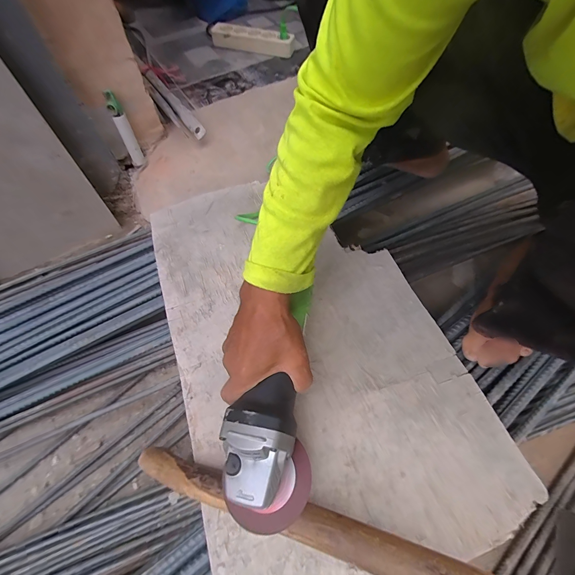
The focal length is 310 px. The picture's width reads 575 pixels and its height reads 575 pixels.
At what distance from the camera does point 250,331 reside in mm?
318

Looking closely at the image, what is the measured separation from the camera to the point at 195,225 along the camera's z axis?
22.42 inches

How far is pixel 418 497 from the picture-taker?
367 mm

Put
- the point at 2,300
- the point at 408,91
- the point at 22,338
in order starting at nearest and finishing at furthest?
1. the point at 408,91
2. the point at 22,338
3. the point at 2,300

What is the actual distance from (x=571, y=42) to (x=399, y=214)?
1.745ft

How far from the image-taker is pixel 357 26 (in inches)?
8.38

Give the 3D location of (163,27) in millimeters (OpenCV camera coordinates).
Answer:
(-372, -782, 925)

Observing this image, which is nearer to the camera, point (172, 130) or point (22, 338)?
point (22, 338)

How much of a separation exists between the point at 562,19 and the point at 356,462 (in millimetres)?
434

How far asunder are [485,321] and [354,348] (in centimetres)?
17.2

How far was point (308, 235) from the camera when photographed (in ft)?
1.025

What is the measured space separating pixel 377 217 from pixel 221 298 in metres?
0.395

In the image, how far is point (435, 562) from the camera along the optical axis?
277 millimetres

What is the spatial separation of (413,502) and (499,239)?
515mm

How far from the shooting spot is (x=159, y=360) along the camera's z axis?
1.695ft

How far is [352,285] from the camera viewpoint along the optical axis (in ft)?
1.675

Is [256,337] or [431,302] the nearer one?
[256,337]

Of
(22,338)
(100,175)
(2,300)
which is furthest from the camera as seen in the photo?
(100,175)

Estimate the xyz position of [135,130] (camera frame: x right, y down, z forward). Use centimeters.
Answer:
(-32.2, -33.1, 65.1)

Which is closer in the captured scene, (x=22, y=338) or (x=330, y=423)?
(x=330, y=423)

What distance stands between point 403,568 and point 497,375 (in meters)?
0.287

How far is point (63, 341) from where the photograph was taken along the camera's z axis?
0.508 metres

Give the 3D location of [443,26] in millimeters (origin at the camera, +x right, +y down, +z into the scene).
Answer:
(102, -171, 201)
